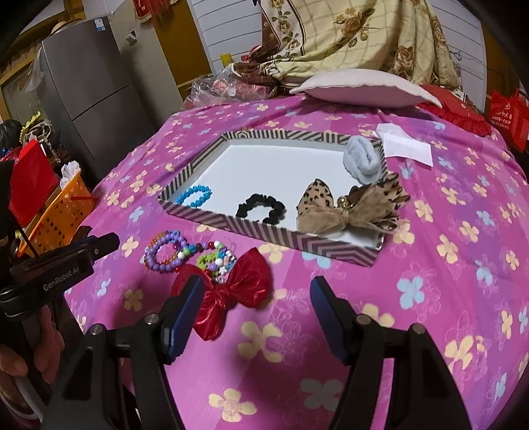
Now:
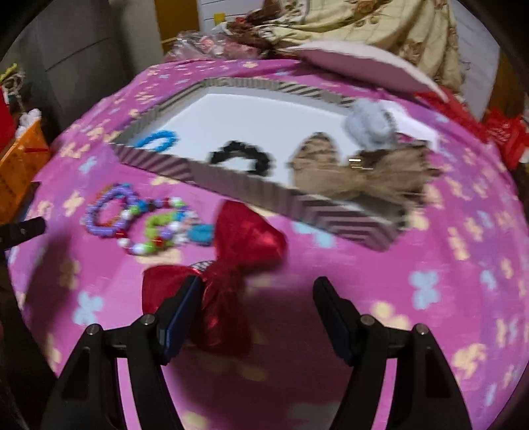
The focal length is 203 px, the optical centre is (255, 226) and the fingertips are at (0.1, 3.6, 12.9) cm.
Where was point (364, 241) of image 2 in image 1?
[353, 260]
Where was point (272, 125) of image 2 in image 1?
[284, 173]
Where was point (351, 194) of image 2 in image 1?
[340, 227]
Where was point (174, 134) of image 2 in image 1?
[207, 188]
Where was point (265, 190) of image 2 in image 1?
[278, 233]
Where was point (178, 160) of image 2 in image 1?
[216, 215]
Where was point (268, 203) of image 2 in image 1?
[282, 241]
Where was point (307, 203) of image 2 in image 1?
[307, 239]
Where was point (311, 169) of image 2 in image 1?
[310, 213]
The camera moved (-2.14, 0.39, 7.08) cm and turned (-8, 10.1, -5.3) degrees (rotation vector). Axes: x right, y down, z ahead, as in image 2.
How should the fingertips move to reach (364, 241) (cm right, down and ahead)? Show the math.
Same point in image 1: (353, 260)
Lens distortion: significant, but it mostly cancels in the depth
Corrected for the turn = (353, 260) rotated by (8, -10.1, 5.3) degrees = (309, 237)
Disparity in x = 309 - 364 = -55 px
Pixels from centre = 309 - 255 = 54 px
Depth = (focal length · move right - pixels from centre · move ahead) / disparity = (203 · (-2.14) - 54 · 7.08) / (-55) = (-434.42 - 382.32) / (-55) = -816.74 / (-55) = 14.8 cm
Right of the camera ≈ 8.9 cm
Down from the camera ≈ 1.3 cm
Offset = (right, down, depth) - fingertips = (8.9, 1.3, 14.8) - (0.1, 3.6, 12.9) = (8.8, -2.3, 1.9) cm
If I closed now, would that point be between the fingertips? no
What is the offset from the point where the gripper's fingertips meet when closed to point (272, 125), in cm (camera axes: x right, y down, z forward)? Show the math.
Same point in image 1: (284, 173)
Lens distortion: too large to triangulate
Estimated depth ≈ 24.7 cm
Right of the camera ≈ 2.4 cm
Down from the camera ≈ -13.5 cm
Offset = (right, down, depth) - fingertips = (2.4, -13.5, 24.7) - (0.1, 3.6, 12.9) = (2.3, -17.1, 11.8) cm
If I closed now, would that point be between the fingertips? no
